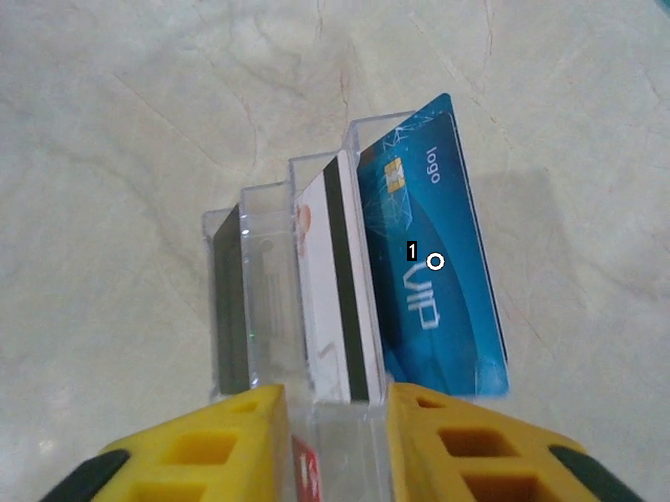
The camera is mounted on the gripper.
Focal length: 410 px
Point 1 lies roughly 5.6 cm from the fingertips.
